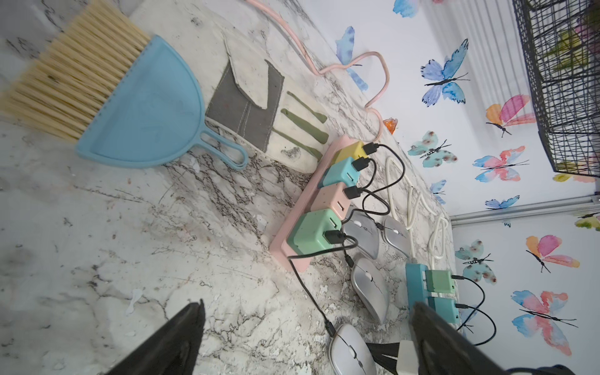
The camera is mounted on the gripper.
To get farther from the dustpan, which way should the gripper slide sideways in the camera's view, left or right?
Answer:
right
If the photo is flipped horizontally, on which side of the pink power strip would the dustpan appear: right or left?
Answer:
right
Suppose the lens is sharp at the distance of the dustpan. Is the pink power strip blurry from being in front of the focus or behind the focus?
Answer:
behind the focus
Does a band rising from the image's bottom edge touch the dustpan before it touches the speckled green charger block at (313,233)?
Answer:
no
